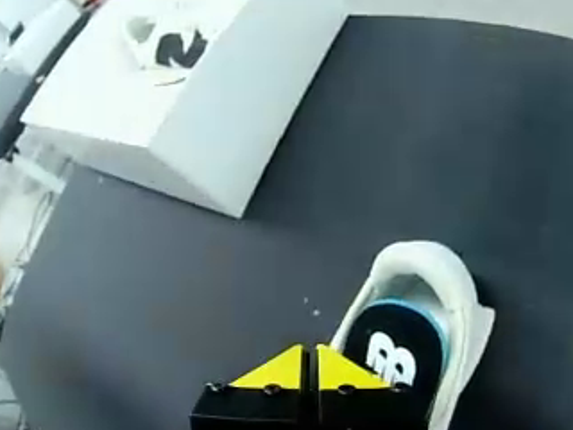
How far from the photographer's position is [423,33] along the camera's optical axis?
1.249 ft

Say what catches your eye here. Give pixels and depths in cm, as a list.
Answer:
- white shoebox (219, 86): 30.1 cm

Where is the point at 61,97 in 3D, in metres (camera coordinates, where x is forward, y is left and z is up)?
(0.507, 0.360, 0.184)

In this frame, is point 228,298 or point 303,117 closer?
point 228,298

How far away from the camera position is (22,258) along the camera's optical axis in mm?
2147

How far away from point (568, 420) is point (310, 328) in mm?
219

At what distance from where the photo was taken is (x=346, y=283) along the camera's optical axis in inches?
11.91

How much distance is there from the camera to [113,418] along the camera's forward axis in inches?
13.60

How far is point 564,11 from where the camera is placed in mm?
1149

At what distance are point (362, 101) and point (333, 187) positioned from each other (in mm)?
103

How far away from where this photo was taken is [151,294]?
39.0cm

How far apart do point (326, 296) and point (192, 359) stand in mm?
144

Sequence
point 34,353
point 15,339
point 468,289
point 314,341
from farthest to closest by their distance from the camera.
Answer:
1. point 15,339
2. point 34,353
3. point 314,341
4. point 468,289

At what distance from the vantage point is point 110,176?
0.522 m

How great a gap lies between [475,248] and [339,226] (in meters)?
0.118

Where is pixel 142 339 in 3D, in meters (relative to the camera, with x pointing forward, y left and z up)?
(0.371, 0.156, -0.132)

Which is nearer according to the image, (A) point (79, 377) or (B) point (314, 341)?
(B) point (314, 341)

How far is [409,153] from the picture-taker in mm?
327
